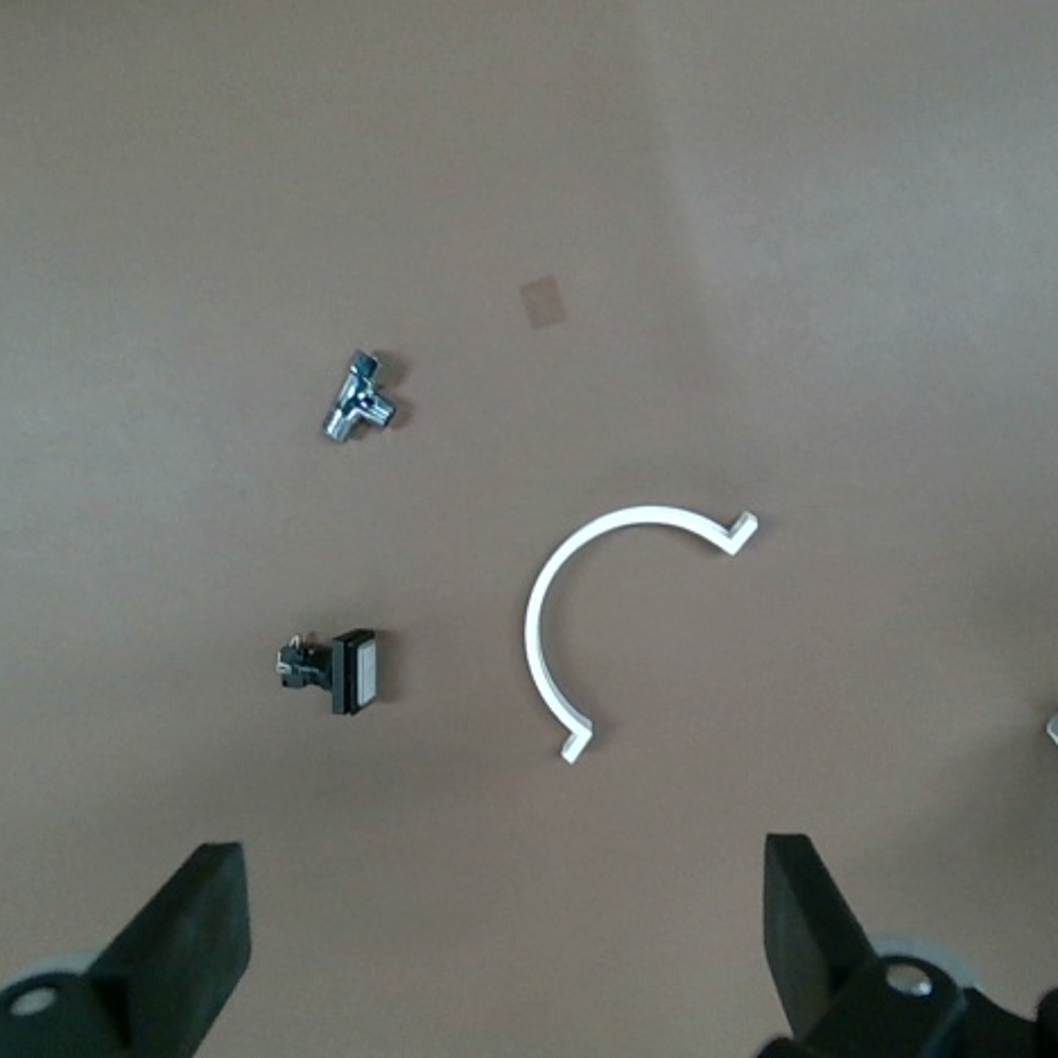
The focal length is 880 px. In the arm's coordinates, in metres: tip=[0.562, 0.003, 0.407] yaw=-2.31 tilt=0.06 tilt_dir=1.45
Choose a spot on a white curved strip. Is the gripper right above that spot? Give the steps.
White curved strip: at (731, 539)
Where the gripper would land: (583, 543)
Gap right in the picture: about 0.093 m
Gap up in the picture: about 0.003 m
Picture right, in the arm's axes = (cos(yaw), sin(yaw)) = (cos(-2.31), sin(-2.31)) = (-0.674, -0.739)
Picture up, in the arm's axes = (-sin(yaw), cos(yaw)) = (0.739, -0.674)
Move = gap right * picture right + gap up * picture up = 0.093 * (-0.674, -0.739) + 0.003 * (0.739, -0.674) = (-0.060, -0.071) m
Goal = tip + move = (0.562, 0.003) + (-0.060, -0.071) = (0.502, -0.068) m
Length of the move = sqrt((-0.060)^2 + (-0.071)^2) = 0.093 m
Lined up (within 0.02 m)? 0.093 >= 0.02, so no
